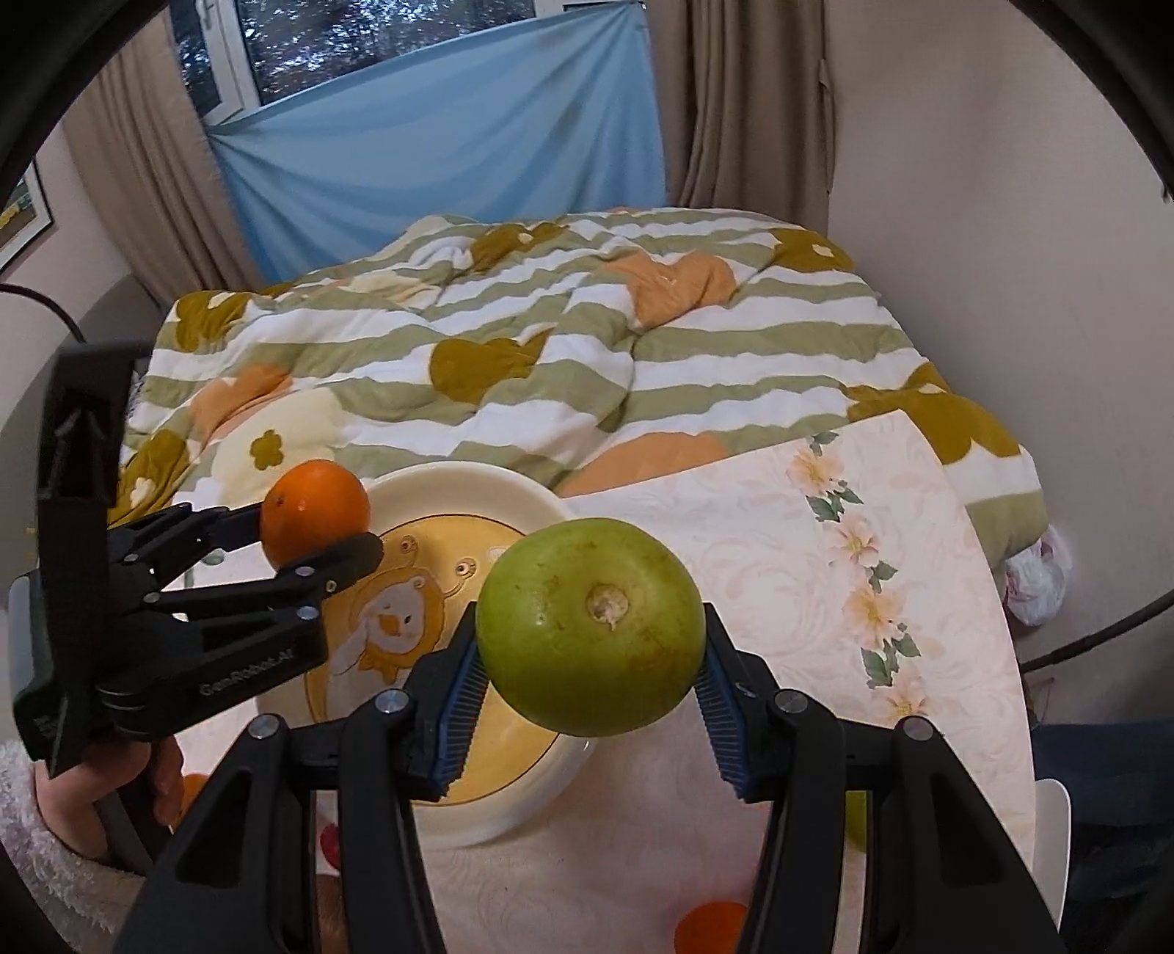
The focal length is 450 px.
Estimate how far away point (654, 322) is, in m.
0.649
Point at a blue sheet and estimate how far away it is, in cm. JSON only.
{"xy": [536, 117], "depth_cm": 89.8}
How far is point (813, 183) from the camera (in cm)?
85.3
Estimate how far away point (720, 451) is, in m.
0.441
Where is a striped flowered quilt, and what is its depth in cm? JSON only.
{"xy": [609, 349], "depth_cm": 58.6}
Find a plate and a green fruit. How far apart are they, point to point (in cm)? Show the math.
Plate: pixel (446, 518), depth ≈ 25.5 cm
Green fruit: pixel (588, 610), depth ≈ 8.4 cm
Gap in the image plane ≈ 8.4 cm
Depth gap = 25.5 − 8.4 = 17.1 cm
Straight-line distance = √(gap in the image plane² + depth gap²) = √(8.4² + 17.1²) = 19.1 cm
